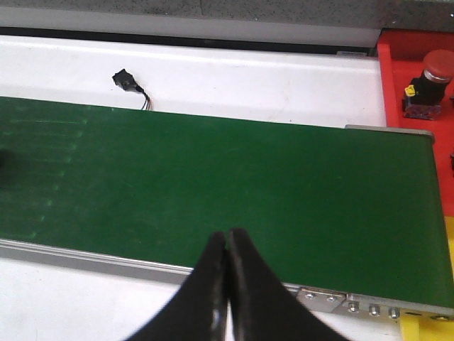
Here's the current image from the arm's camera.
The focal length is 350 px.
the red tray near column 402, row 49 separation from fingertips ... 42.5 cm.
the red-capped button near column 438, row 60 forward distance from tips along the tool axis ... 26.3 cm.
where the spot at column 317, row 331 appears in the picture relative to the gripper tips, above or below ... Below.
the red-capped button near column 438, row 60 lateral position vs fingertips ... 21.3 cm to the right.
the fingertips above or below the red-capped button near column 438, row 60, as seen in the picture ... Below.
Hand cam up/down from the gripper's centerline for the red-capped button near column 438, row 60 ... Up.
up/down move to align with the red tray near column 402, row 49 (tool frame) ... 5.0 cm up.
